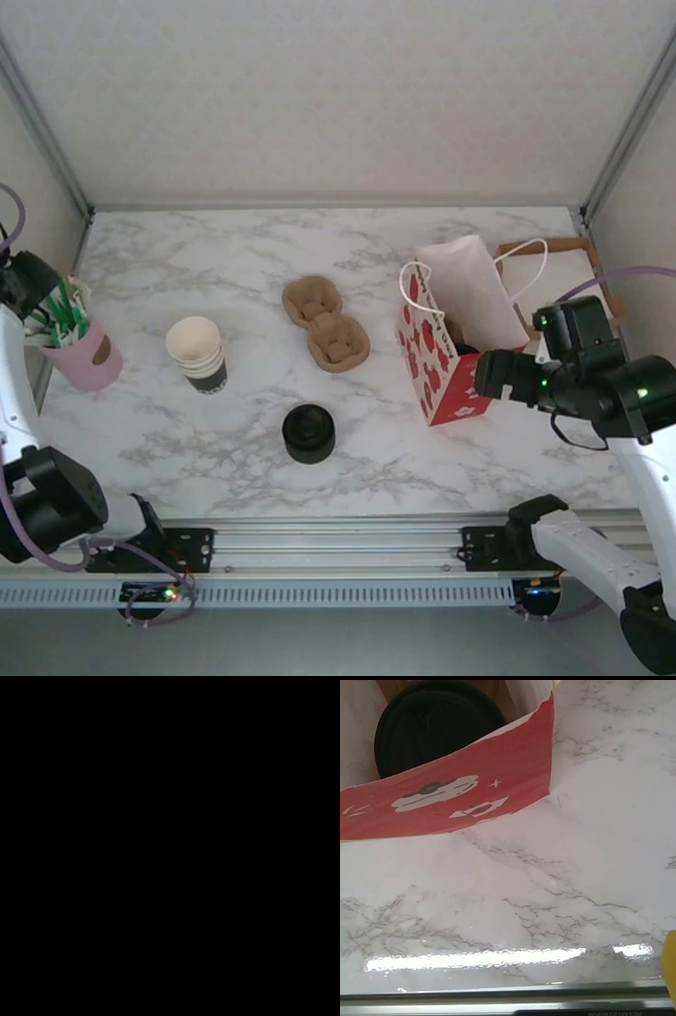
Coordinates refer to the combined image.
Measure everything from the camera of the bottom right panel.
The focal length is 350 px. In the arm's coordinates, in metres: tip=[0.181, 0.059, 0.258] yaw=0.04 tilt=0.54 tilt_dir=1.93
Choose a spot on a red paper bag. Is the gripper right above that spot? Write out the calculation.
Red paper bag: pixel (470, 794)
Where the gripper would land: (540, 869)
Offset right in the image ≈ -0.025 m
Offset up in the image ≈ 0.051 m
Image right, in the arm's axes = (cos(yaw), sin(yaw)) = (cos(0.04), sin(0.04)) = (0.999, 0.040)
Image up, in the arm's axes = (-sin(yaw), cos(yaw)) = (-0.040, 0.999)
Move = offset right · image right + offset up · image up = -0.025 · (0.999, 0.040) + 0.051 · (-0.040, 0.999) = (-0.027, 0.050) m
New position = tip + move = (0.181, 0.059) + (-0.027, 0.050) = (0.154, 0.109) m
Length of the move = √((-0.027)² + 0.050²) = 0.057 m
Lined up (within 0.02 m)? 0.057 ≥ 0.02, so no
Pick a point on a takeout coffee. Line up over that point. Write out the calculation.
Takeout coffee: pixel (436, 725)
Where the gripper would land: (540, 869)
Offset right in the image ≈ -0.054 m
Offset up in the image ≈ 0.097 m
Image right, in the arm's axes = (cos(yaw), sin(yaw)) = (cos(0.04), sin(0.04)) = (0.999, 0.040)
Image up, in the arm's axes = (-sin(yaw), cos(yaw)) = (-0.040, 0.999)
Move = offset right · image right + offset up · image up = -0.054 · (0.999, 0.040) + 0.097 · (-0.040, 0.999) = (-0.058, 0.095) m
New position = tip + move = (0.181, 0.059) + (-0.058, 0.095) = (0.123, 0.154) m
Length of the move = √((-0.058)² + 0.095²) = 0.111 m
Lined up before moving (within 0.02 m)? 0.111 ≥ 0.02, so no
